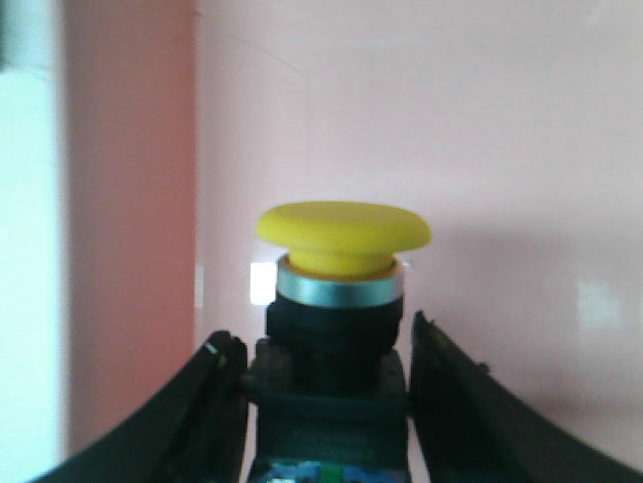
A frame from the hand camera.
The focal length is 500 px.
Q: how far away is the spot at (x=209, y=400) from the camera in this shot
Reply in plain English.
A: About 8.6 centimetres from the camera.
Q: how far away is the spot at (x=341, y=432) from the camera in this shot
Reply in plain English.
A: About 9.6 centimetres from the camera.
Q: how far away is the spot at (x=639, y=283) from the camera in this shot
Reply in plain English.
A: About 23.9 centimetres from the camera.
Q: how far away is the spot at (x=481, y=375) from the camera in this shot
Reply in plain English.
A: About 8.9 centimetres from the camera.
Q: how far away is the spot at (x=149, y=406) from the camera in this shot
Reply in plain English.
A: About 8.1 centimetres from the camera.
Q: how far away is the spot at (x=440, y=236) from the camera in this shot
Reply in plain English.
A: About 25.1 centimetres from the camera.
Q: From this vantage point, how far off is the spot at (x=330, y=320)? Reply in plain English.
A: The depth is 10.0 centimetres.
